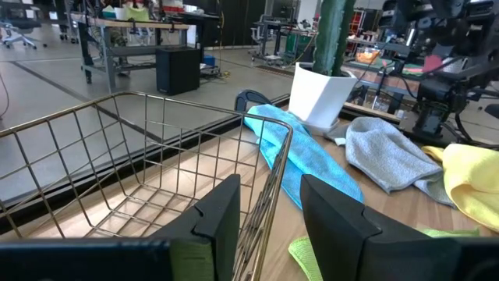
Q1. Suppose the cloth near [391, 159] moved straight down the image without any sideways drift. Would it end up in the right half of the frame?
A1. yes

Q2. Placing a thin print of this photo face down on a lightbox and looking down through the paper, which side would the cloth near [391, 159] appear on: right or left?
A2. left

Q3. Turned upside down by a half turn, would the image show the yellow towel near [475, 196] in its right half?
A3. no

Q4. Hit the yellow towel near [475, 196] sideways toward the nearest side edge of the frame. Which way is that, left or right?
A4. right

